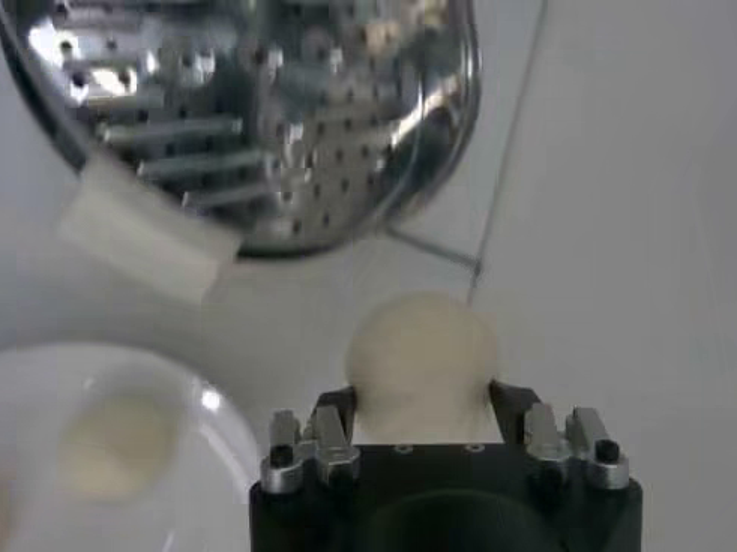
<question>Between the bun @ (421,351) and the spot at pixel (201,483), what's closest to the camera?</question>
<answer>the bun @ (421,351)</answer>
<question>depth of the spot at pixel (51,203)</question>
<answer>around 0.424 m</answer>
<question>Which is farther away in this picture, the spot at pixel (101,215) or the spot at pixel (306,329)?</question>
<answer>the spot at pixel (306,329)</answer>
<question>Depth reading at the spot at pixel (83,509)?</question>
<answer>around 0.407 m</answer>
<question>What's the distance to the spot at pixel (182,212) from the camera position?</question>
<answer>around 0.281 m</answer>
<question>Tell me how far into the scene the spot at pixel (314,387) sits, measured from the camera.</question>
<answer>around 0.511 m</answer>
